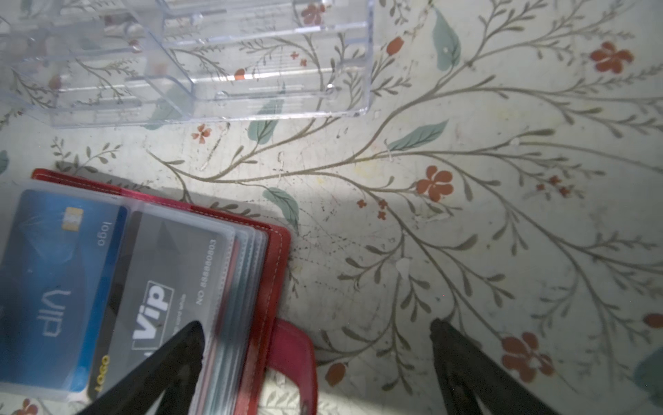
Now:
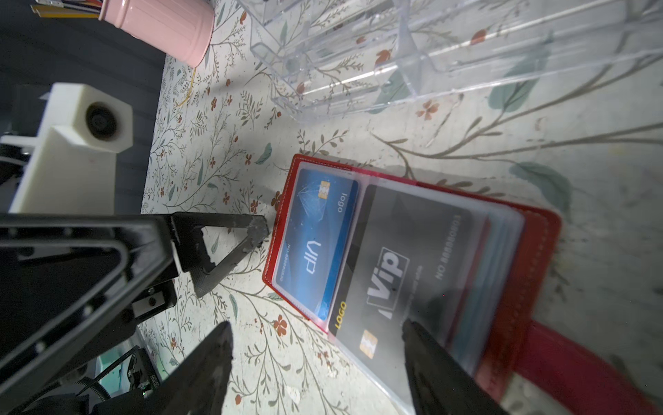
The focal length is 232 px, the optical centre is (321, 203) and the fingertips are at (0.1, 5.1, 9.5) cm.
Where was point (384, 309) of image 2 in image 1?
[150, 350]
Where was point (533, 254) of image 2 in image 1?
[275, 264]
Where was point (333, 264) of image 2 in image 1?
[94, 312]
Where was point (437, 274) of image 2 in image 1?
[197, 300]
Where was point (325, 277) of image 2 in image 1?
[80, 333]
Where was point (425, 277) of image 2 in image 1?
[188, 305]
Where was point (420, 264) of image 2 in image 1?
[183, 293]
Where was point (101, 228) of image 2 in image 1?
out of view
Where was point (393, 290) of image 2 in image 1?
[159, 327]
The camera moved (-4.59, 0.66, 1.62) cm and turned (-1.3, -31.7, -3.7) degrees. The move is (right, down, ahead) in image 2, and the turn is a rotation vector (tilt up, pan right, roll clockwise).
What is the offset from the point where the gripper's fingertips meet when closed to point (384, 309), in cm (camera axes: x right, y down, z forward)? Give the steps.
Match in image 1: (150, 350)
Lens distortion: small
With the camera's turn undone = (150, 350) rotated by (1.3, 31.7, 3.7) degrees = (296, 309)
Parallax in x = 296 − 384 = -88 px
Pixels from centre = 296 − 321 = -25 px
Depth = (focal length × move right − pixels from centre × move ahead) ÷ parallax = (232 × (-4.59) − (-25) × 1.62) ÷ (-88) = (-1064.88 − (-40.5)) ÷ (-88) = -1024.38 ÷ (-88) = 11.6 cm
Right of the camera ≈ 3.2 cm
Down from the camera ≈ 4.9 cm
From the fingertips = (right, down, depth) − fingertips = (3.2, 4.9, 11.6) − (0.1, 5.1, 9.5) = (3.1, -0.2, 2.1) cm
If I closed now, would that point be between the fingertips? no
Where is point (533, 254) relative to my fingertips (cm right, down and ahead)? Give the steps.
Match in image 1: (275, 264)
Lens distortion: small
With the camera's turn undone = (275, 264) rotated by (1.3, 31.7, 3.7) degrees = (403, 262)
Parallax in x = 403 − 533 = -130 px
Pixels from centre = 403 − 321 = 82 px
Depth = (focal length × move right − pixels from centre × move ahead) ÷ parallax = (232 × (-4.59) − 82 × 1.62) ÷ (-130) = (-1064.88 − 132.84) ÷ (-130) = -1197.72 ÷ (-130) = 9.2 cm
Right of the camera = (x − centre x) × depth ÷ focal length = (533 − 321) × 9.2 ÷ 232 = 8.4 cm
Down from the camera = (y − centre y) × depth ÷ focal length = (254 − 203) × 9.2 ÷ 232 = 2.0 cm
From the fingertips = (right, down, depth) − fingertips = (8.4, 2.0, 9.2) − (0.1, 5.1, 9.5) = (8.3, -3.1, -0.3) cm
If I closed now, would that point be between the fingertips? no
